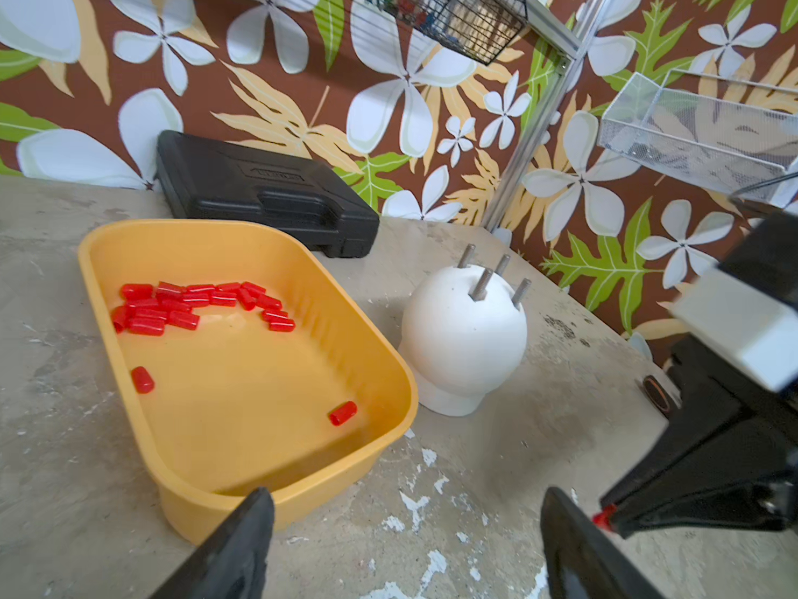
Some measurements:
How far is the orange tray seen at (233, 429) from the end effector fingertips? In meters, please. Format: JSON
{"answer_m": 0.197}
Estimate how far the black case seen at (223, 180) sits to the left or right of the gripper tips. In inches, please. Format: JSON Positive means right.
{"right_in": -8.0}
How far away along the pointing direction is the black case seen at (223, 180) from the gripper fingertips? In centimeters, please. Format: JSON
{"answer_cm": 34.3}
